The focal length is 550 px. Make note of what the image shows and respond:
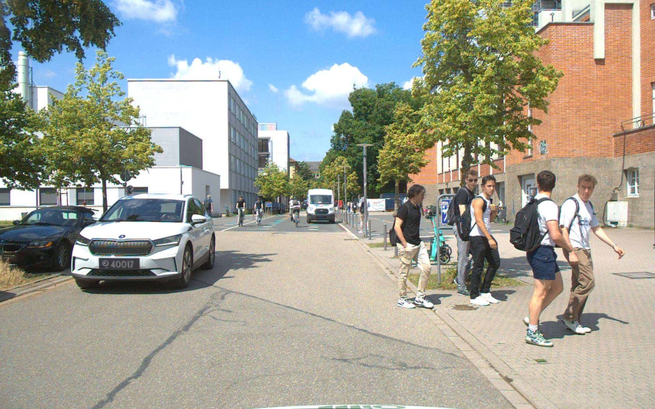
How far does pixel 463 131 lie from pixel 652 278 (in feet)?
14.0

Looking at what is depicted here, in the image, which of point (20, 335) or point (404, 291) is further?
point (404, 291)

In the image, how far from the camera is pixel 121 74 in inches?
1195

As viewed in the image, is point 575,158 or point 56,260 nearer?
point 56,260

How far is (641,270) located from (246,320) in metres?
8.03

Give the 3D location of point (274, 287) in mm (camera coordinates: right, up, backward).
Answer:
(-1068, -1491, -10030)

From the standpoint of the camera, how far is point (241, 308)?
26.1ft

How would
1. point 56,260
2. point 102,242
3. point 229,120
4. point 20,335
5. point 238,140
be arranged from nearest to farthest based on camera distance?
point 20,335, point 102,242, point 56,260, point 229,120, point 238,140

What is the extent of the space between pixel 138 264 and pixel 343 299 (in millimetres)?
3393

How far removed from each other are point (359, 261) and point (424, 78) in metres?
5.14

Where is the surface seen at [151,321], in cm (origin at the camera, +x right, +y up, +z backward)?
(-233, -148, -708)

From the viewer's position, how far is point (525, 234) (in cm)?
580

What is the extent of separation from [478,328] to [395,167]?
12668 millimetres

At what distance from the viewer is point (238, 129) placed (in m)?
78.1

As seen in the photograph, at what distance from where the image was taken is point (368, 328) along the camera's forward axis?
684cm

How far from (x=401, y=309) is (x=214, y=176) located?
54.2 meters

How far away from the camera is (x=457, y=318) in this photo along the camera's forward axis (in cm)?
729

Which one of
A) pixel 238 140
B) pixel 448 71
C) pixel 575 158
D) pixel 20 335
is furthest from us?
pixel 238 140

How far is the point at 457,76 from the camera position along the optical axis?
35.2ft

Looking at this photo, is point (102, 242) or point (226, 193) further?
point (226, 193)

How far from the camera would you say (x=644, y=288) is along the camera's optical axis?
8.92m

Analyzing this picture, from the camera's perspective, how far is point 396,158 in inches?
738

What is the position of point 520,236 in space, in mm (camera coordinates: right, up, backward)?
(1968, -349, -5785)
